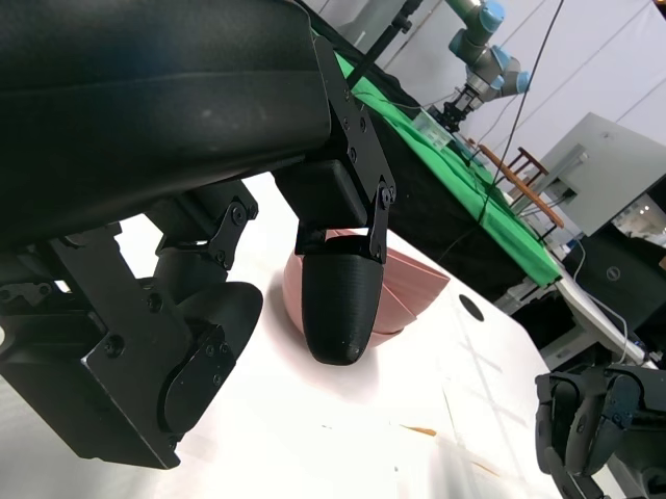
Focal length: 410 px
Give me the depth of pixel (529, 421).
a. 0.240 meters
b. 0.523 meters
b
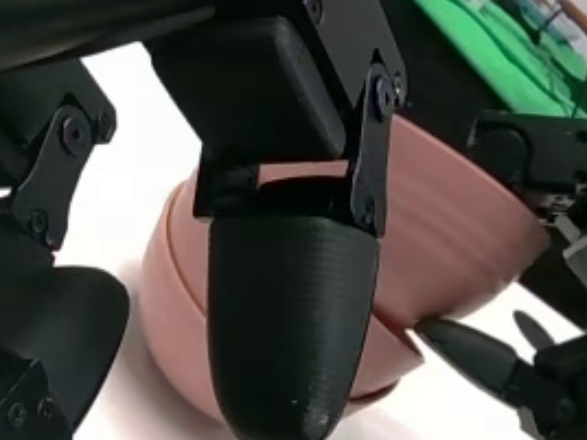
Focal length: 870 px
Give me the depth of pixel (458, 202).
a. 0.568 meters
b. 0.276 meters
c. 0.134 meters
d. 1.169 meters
b
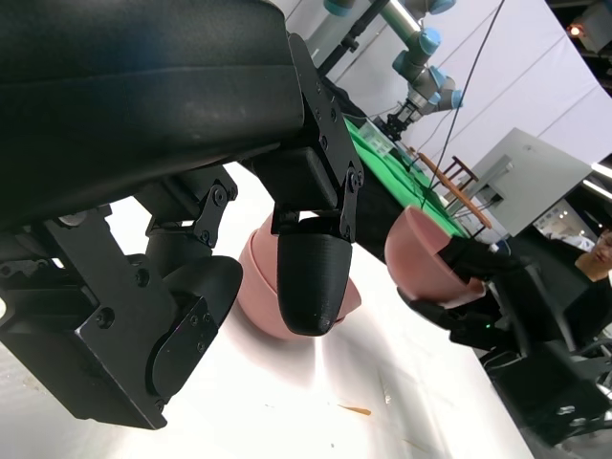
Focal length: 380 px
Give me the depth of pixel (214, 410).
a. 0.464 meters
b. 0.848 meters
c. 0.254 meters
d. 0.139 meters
c
